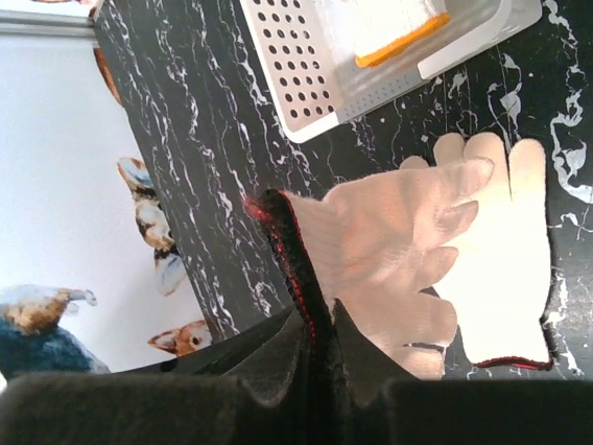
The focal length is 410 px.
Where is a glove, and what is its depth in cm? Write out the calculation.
Pixel: (497, 282)
Endpoints: (491, 134), (493, 365)
Size in the image = sqrt((493 - 491)**2 + (365 - 134)**2) = 231 px
True size ~ 20.4 cm
Distance = focal length * true size / size in the image = 410 * 20.4 / 231 = 36.2 cm
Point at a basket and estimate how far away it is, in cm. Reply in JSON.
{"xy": [321, 89], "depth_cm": 39.7}
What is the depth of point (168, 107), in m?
0.67
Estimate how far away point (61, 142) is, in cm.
76.4
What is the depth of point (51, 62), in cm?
77.3
